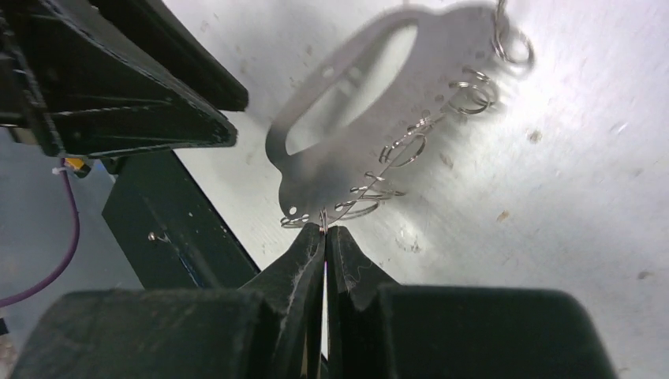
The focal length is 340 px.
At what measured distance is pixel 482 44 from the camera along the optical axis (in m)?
0.180

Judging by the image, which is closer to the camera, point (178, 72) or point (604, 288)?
point (604, 288)

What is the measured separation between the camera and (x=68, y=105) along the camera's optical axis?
154 millimetres

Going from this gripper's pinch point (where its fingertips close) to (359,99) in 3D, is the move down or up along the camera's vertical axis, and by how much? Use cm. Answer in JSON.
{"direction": "up", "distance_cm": 7.5}

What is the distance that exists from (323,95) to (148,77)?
4.36 inches

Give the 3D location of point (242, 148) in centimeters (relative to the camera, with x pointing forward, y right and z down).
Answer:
(27.4, -7.2, -3.2)

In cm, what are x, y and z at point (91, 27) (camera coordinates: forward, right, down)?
(13.6, -9.7, -6.5)

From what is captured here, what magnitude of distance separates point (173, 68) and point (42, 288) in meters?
0.489

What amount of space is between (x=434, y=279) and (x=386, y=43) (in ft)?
0.475

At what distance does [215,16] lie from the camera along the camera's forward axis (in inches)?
11.22

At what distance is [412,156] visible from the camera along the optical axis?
20.3 cm

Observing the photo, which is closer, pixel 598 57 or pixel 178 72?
pixel 598 57

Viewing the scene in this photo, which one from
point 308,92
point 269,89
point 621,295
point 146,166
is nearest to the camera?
point 621,295

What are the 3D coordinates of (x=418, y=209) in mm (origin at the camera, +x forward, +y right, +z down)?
(203, 51, 12)

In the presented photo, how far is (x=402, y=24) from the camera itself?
203mm

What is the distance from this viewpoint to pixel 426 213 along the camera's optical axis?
0.200 metres

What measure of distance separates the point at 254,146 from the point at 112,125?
0.367ft

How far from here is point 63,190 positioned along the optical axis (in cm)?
43.9

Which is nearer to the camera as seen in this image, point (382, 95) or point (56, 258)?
point (382, 95)

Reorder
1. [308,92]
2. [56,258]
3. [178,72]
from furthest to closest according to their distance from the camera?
1. [56,258]
2. [308,92]
3. [178,72]

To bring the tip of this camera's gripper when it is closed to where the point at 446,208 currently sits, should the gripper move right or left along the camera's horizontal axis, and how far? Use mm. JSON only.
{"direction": "right", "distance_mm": 68}

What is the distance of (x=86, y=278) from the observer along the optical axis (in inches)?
16.44

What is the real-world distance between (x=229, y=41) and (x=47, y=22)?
0.155 meters

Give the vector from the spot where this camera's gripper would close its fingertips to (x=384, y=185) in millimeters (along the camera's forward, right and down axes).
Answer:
(63, 35, -20)

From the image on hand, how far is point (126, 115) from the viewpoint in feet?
0.543

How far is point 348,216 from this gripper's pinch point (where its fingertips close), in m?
0.078

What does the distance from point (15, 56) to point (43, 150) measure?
1.75 inches
